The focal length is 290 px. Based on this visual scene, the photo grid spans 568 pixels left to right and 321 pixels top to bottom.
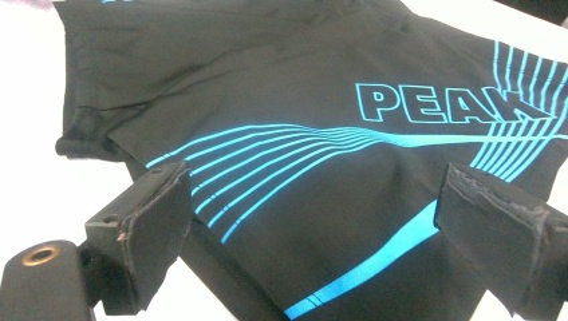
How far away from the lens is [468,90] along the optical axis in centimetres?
23.3

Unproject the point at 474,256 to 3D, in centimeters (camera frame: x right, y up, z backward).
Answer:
(4.9, -2.5, -7.5)

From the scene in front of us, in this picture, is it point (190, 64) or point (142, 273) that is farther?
point (190, 64)

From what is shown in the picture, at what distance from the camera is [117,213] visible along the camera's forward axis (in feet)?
0.210

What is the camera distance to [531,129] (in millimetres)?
204

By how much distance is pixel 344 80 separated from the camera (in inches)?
9.00

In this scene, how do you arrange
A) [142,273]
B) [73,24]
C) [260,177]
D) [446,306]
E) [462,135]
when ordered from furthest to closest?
[73,24] → [462,135] → [260,177] → [446,306] → [142,273]

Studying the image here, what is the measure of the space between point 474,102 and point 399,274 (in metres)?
0.165

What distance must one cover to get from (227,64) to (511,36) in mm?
305

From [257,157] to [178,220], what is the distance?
85 millimetres

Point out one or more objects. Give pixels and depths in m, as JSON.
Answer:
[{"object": "striped leg", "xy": [302, 154], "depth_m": 0.170}]

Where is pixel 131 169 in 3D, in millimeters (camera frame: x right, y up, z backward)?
(-84, -5, -160)

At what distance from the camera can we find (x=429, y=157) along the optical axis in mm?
182

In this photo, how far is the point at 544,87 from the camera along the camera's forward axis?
23.8 centimetres

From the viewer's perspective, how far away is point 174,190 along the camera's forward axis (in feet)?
0.267

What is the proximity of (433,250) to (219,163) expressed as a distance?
0.117 m

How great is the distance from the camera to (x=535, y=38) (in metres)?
0.311

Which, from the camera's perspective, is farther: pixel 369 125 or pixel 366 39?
pixel 366 39
